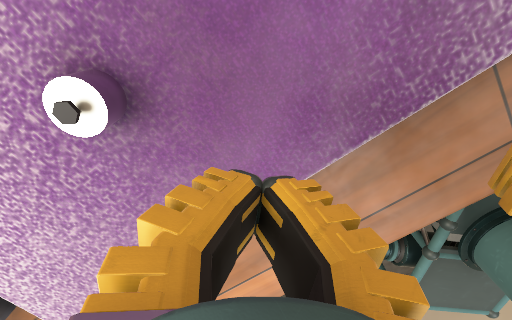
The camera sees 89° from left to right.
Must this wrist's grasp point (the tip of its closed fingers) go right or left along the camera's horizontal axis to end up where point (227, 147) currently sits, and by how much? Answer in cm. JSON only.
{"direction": "left", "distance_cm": 2.2}

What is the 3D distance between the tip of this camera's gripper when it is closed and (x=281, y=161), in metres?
0.09

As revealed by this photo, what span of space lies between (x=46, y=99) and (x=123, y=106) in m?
0.04

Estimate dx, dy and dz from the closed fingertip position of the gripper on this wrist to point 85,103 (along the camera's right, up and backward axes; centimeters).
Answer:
(-9.9, 5.6, -3.5)

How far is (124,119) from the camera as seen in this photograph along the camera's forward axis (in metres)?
0.18

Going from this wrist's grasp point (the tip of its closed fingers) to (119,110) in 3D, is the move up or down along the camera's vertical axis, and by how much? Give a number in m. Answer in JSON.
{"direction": "up", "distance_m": 0.056}

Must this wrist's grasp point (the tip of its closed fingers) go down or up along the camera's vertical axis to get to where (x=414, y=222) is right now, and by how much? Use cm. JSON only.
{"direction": "down", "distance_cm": 3.6}

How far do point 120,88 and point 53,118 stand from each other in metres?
0.04

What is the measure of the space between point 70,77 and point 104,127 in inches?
1.22

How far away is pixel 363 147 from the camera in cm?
21.5

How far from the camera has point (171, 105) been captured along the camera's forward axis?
17.8 centimetres

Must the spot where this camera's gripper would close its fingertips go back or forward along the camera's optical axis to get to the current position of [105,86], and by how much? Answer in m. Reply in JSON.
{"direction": "forward", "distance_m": 0.041}

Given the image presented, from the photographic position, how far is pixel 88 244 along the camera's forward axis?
0.769 feet

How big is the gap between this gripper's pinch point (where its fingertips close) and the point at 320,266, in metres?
0.04

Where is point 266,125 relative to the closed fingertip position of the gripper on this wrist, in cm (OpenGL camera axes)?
(0.6, 4.8, -6.9)

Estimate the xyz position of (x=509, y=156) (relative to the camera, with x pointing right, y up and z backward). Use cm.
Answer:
(11.9, 0.2, -12.3)

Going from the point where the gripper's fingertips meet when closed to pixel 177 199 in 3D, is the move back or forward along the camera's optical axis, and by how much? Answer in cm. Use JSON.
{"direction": "back", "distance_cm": 2.7}

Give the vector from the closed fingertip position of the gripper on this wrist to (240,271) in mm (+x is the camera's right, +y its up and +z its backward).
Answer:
(-18, -95, -164)

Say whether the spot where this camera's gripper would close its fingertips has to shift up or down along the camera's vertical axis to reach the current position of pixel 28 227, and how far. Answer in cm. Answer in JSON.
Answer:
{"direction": "down", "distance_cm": 3.4}

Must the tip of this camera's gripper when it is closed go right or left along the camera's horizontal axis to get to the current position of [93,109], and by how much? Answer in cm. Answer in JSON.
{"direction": "left", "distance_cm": 9.5}
